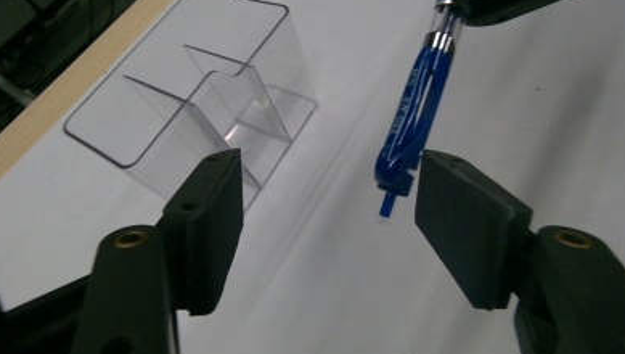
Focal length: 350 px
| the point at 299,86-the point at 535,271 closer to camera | The point at 535,271. |
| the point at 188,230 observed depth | 0.072m. |
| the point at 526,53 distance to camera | 0.251m. |
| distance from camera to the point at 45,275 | 0.264m. |
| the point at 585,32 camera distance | 0.248m. |
